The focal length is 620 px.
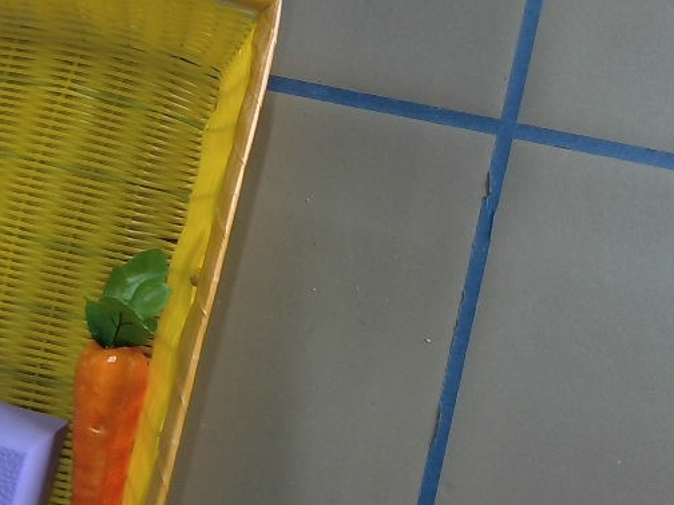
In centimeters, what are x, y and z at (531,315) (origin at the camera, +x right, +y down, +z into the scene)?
(12.0, 3.9, 39.1)

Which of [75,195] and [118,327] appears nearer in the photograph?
[118,327]

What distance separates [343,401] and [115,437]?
137 millimetres

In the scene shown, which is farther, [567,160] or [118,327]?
[567,160]

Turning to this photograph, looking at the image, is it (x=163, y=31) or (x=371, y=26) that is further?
(x=371, y=26)

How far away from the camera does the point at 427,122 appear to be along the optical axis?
0.391 meters

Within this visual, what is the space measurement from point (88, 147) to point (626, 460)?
0.387 meters

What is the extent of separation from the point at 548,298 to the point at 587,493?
121 mm

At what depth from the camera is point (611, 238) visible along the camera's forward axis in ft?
1.282

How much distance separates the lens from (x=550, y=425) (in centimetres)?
39.1

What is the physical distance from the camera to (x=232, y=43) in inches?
14.12

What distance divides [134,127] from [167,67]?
0.044 metres

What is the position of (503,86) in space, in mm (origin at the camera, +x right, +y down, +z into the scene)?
(104, -105, 391)

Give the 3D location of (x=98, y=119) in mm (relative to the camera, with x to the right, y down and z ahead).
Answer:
(-153, -85, 386)

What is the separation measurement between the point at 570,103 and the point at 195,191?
240 mm

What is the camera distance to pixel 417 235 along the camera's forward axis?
391 millimetres

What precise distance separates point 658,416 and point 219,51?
348mm

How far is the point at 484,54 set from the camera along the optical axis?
0.391 meters

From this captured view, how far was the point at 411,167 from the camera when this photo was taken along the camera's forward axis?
0.391 metres

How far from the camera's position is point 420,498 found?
39.1 centimetres

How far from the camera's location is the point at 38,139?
384 mm
